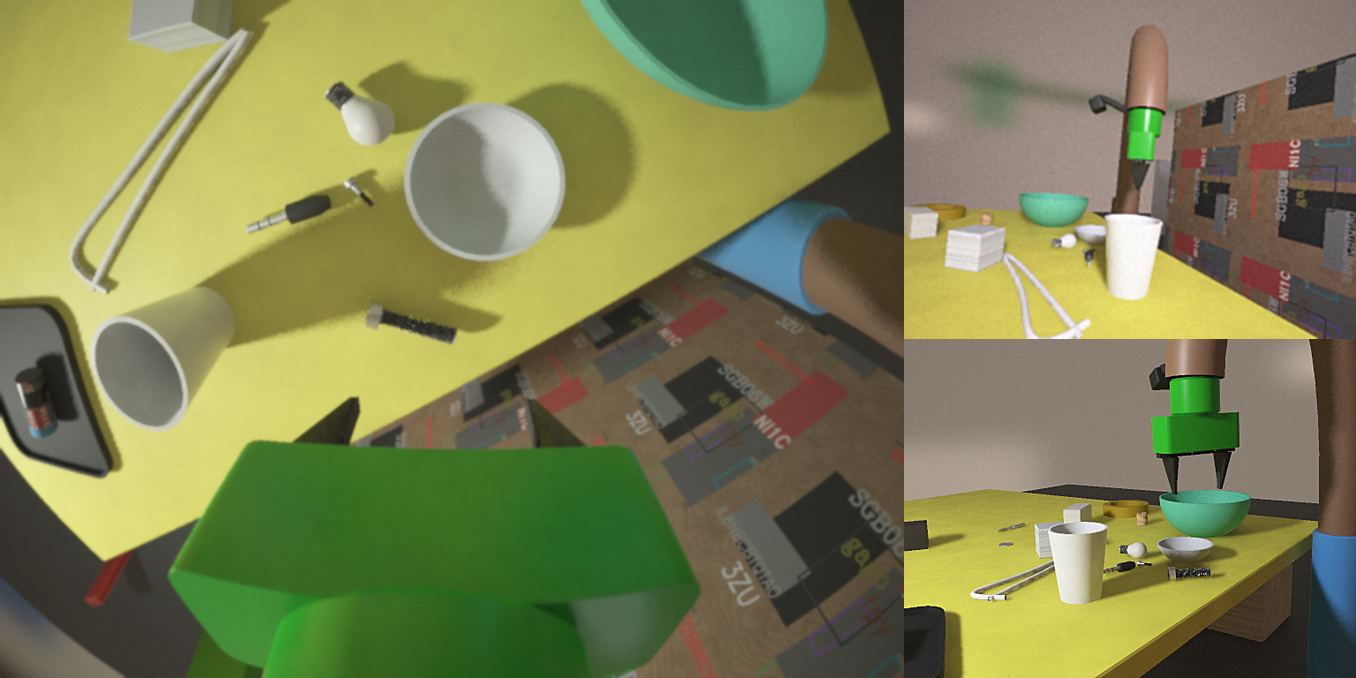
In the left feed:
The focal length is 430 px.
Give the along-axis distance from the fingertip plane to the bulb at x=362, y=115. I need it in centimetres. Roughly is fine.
Roughly 9 centimetres ahead of the tips.

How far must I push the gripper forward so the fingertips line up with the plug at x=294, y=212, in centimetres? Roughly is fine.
It's 10 centimetres.

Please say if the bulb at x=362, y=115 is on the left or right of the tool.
For the bulb at x=362, y=115, it's left.

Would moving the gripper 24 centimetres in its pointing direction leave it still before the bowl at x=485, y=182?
no

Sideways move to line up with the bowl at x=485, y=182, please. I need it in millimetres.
That's 22 millimetres to the right.

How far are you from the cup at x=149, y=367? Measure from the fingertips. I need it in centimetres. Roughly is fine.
I estimate 20 centimetres.

